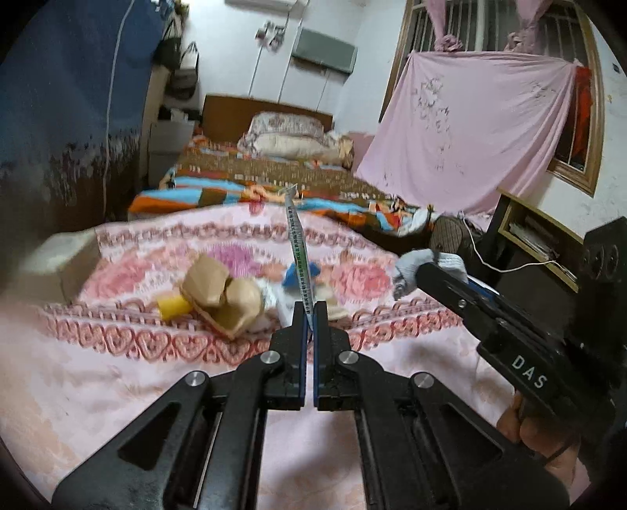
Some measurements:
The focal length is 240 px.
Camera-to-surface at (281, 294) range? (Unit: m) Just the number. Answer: 0.227
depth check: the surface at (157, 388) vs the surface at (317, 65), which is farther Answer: surface at (317, 65)
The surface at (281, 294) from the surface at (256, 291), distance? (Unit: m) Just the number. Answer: 0.046
